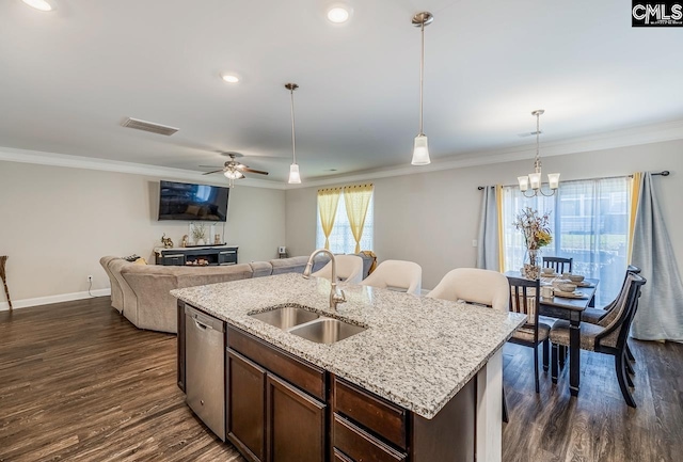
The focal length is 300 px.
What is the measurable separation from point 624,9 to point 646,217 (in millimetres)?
3213

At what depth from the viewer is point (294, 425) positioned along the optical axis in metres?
1.44

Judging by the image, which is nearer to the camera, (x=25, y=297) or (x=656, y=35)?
(x=656, y=35)

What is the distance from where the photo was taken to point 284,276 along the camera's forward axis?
10.0 feet

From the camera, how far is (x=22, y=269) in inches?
202

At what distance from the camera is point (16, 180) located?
199 inches

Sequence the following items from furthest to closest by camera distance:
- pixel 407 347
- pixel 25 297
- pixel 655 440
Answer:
pixel 25 297
pixel 655 440
pixel 407 347

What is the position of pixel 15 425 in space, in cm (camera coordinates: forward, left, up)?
(220, 236, -141)

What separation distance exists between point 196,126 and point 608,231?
223 inches

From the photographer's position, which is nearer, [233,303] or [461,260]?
[233,303]

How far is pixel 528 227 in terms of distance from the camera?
11.7 feet

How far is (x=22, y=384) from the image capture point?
108 inches

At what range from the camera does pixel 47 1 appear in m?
1.72

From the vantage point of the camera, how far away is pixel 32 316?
465 cm

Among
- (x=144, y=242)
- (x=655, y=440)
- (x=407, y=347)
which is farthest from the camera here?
(x=144, y=242)

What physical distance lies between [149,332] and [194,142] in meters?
2.77

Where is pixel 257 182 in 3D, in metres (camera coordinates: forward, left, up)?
(8.19, 2.26, 1.30)

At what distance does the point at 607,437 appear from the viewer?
6.84 ft

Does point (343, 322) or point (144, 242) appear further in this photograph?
point (144, 242)

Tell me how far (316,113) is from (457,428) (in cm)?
314

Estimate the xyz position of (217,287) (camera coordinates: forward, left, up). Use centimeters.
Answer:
(254, 104, -47)

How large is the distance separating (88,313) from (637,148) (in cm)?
831

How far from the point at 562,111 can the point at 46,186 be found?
7.89m
